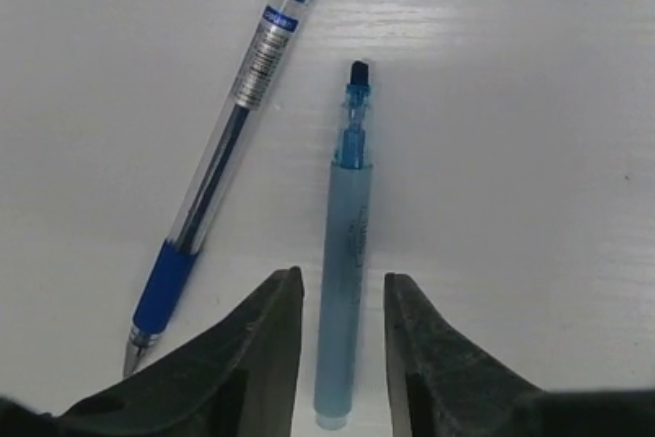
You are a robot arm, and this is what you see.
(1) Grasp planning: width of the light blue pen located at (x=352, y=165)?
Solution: 1.1 cm.
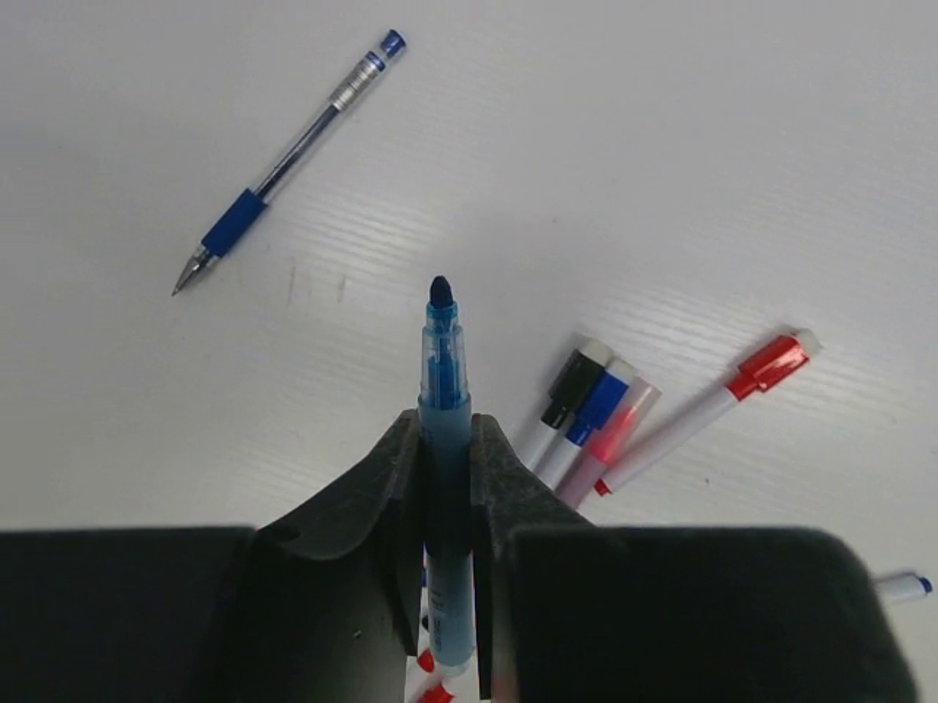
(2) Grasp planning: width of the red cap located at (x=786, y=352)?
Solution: 1.5 cm.
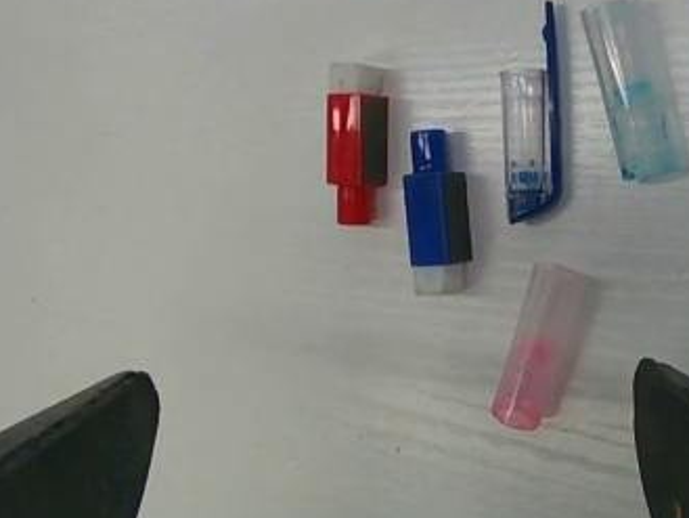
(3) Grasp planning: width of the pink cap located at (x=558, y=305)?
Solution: 1.5 cm.
